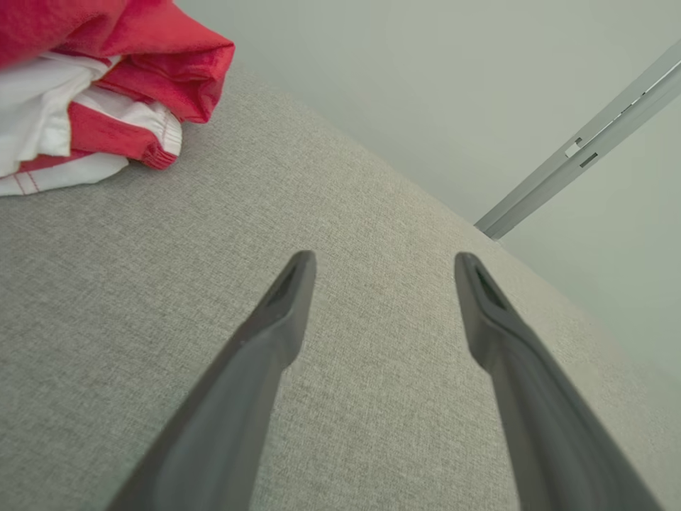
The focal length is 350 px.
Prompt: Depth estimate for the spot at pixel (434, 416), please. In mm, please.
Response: Somewhere near 207 mm.

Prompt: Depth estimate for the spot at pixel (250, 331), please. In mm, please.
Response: Somewhere near 77 mm.

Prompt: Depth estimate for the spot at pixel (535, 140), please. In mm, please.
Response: Somewhere near 605 mm.

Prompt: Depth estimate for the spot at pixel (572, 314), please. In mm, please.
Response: Somewhere near 415 mm.

